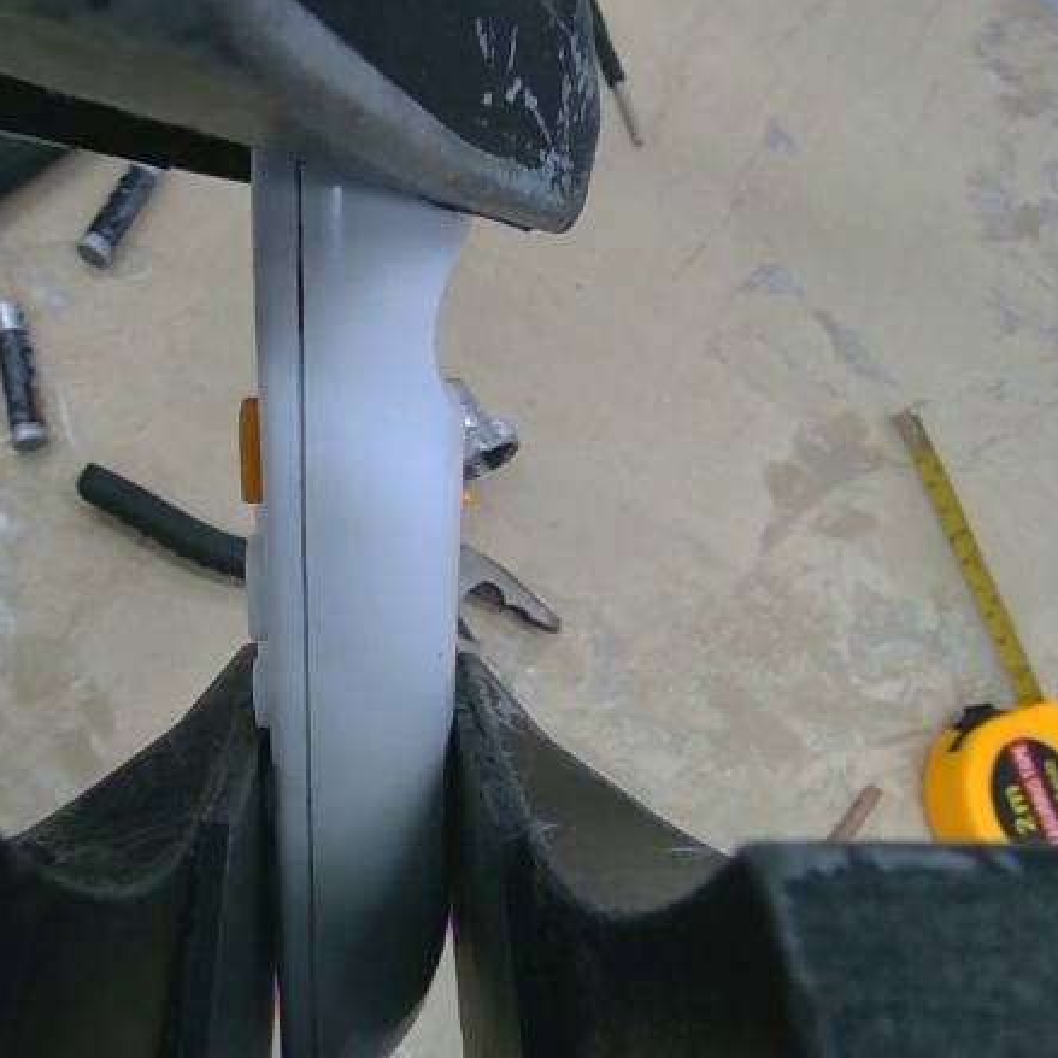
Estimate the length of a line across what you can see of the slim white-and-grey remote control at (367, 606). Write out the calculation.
True size: about 2.0 cm
Opposite edges: (251, 605), (456, 608)
Size in the image = sqrt((456 - 251)^2 + (608 - 605)^2) = 205 px
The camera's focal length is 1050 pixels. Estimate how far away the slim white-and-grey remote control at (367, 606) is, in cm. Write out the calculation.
Depth = focal length * true size / size in the image = 1050 * 2.0 / 205 = 10.2 cm
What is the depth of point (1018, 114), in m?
0.482
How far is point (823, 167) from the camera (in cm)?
42.8
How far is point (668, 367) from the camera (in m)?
0.369
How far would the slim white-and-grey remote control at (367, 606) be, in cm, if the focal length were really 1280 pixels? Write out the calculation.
Depth = focal length * true size / size in the image = 1280 * 2.0 / 205 = 12.5 cm
